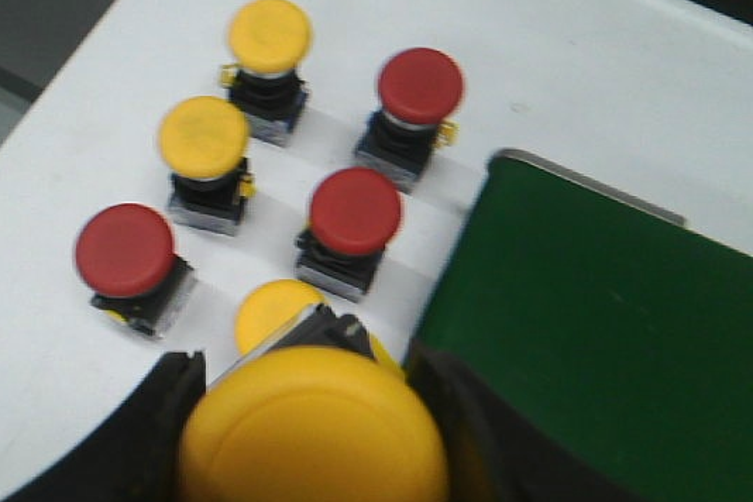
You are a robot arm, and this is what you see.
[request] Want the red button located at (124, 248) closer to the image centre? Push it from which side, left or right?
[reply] left
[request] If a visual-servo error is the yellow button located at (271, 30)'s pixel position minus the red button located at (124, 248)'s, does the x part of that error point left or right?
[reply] right
